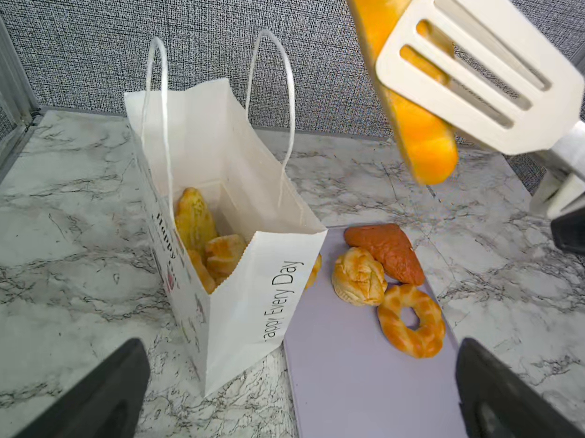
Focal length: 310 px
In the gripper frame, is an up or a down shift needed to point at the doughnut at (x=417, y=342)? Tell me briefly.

You'd move down.

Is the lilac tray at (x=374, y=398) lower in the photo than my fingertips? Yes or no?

Yes.

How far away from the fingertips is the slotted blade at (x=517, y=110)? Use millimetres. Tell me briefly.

That's about 133 mm.

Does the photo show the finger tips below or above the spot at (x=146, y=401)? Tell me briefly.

In the photo, the finger tips are above the spot at (x=146, y=401).

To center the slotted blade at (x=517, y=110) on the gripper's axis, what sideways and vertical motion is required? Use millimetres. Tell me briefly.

Move the gripper 99 mm right and 50 mm up.

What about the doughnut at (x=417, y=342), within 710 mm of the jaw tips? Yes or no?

yes

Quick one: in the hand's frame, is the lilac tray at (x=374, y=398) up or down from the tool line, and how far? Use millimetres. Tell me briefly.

It's 348 mm down.

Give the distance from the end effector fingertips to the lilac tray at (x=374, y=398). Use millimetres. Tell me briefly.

I estimate 408 mm.

